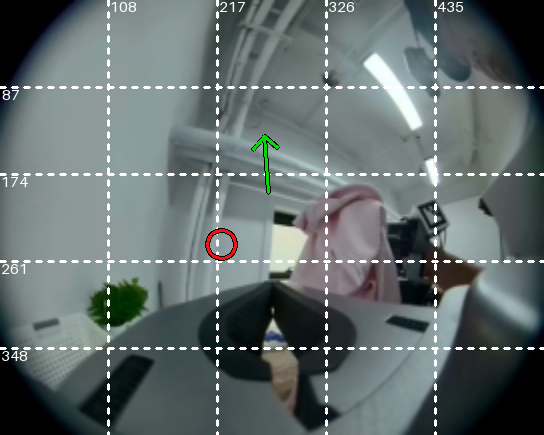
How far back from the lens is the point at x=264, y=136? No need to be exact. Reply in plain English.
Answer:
It's about 5 ft away.
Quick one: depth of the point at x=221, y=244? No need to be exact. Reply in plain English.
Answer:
It's 4 ft away.
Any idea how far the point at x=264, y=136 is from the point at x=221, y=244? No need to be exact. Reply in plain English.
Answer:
My estimate is 4 ft.
